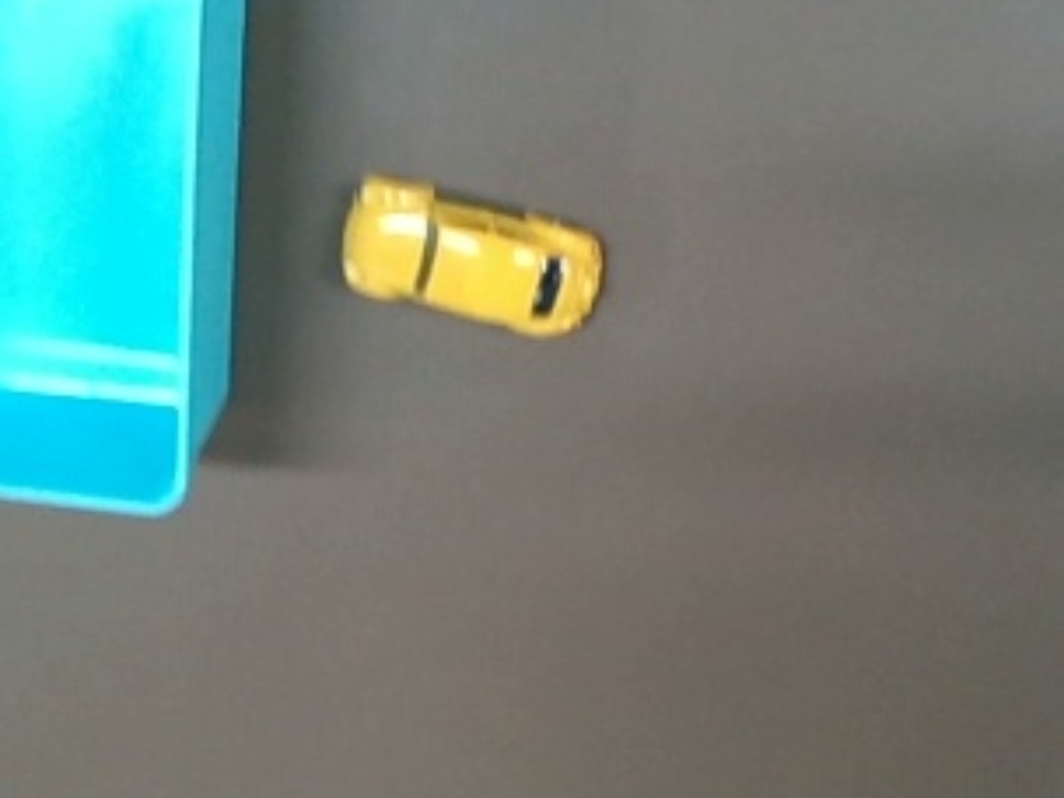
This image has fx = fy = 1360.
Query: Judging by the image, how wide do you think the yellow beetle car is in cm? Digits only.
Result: 4.4
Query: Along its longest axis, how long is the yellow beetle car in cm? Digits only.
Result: 10.4
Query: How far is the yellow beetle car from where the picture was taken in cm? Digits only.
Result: 54.2
